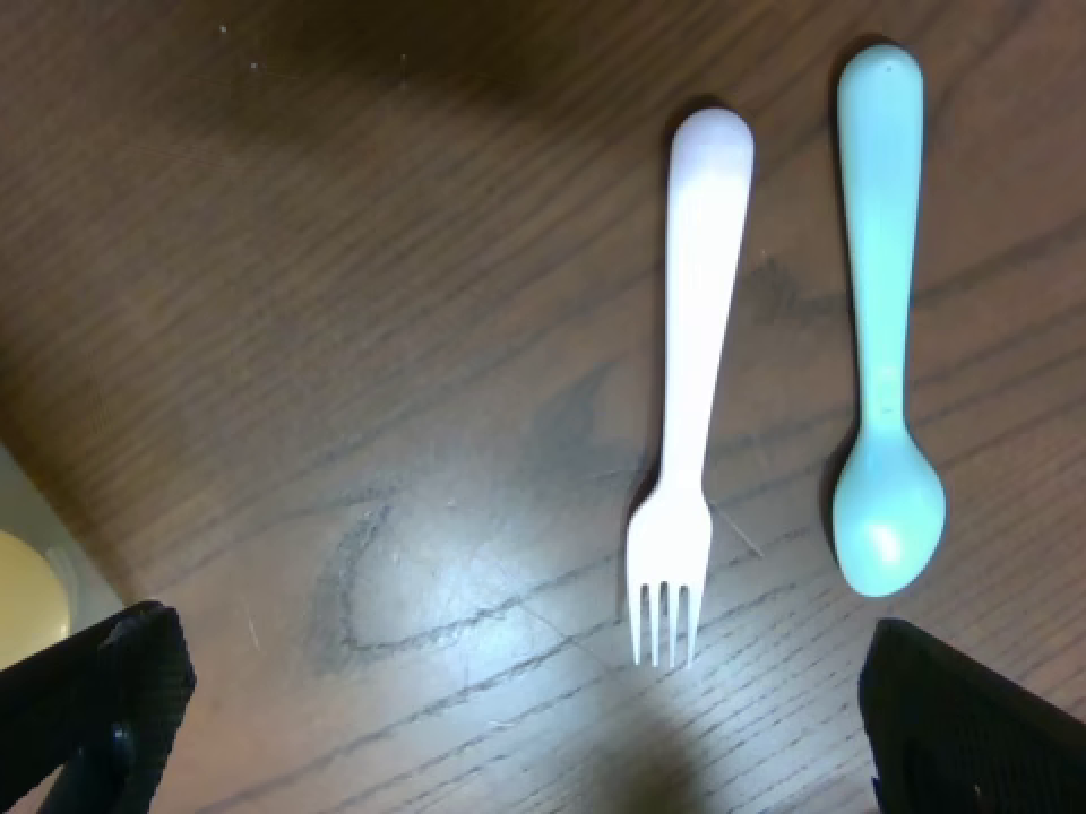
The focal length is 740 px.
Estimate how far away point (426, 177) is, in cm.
19.9
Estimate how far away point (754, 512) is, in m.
0.223
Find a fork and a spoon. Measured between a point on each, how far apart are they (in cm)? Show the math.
Fork: at (700, 365), depth: about 20.4 cm
Spoon: at (883, 297), depth: about 20.3 cm
Offset in the image plane: about 5.4 cm
Depth offset = 20.4 - 20.3 = 0.1 cm
Distance = sqrt(offset in the image plane^2 + depth offset^2) = sqrt(5.4^2 + 0.1^2) = 5.4 cm
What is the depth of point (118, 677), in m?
0.082
